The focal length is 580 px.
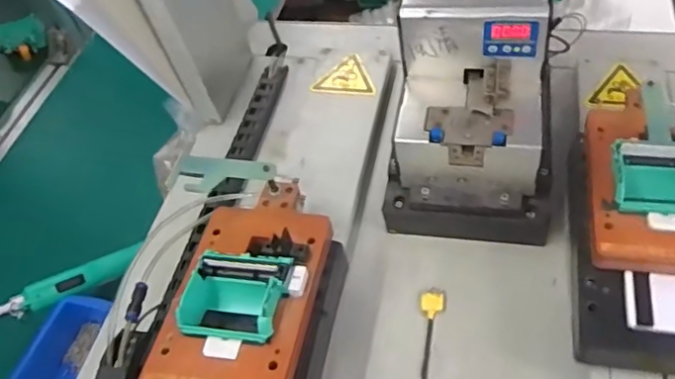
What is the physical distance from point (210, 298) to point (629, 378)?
1.047ft

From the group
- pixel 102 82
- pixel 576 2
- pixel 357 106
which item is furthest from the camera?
pixel 576 2

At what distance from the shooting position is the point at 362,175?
0.589 m

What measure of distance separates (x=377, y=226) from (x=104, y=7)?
318 millimetres

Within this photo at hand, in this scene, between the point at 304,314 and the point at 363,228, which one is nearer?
the point at 304,314

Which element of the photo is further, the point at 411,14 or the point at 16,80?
the point at 16,80

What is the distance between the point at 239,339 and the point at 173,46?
13.01 inches

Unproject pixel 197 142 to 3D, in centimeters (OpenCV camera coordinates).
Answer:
(-15.7, -5.4, 68.0)

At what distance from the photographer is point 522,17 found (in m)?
0.448

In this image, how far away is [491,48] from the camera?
0.474 m

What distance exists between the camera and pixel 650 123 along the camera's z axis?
0.445 meters

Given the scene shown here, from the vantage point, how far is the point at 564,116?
0.598 metres

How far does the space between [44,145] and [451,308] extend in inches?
27.40

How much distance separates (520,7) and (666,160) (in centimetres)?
16.8

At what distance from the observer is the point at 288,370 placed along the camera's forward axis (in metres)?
0.401

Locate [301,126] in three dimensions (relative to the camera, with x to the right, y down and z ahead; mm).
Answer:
(-37, -70, 640)

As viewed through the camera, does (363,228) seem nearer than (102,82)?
Yes

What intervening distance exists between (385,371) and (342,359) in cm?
3.7

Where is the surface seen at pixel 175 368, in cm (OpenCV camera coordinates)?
(-11.0, 12.3, 41.9)

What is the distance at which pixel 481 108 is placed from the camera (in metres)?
0.480

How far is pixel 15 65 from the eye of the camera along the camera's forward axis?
1.028m

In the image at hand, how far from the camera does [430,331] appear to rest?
19.32 inches

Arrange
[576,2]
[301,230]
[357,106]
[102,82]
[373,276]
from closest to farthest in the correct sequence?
[301,230] → [373,276] → [357,106] → [102,82] → [576,2]
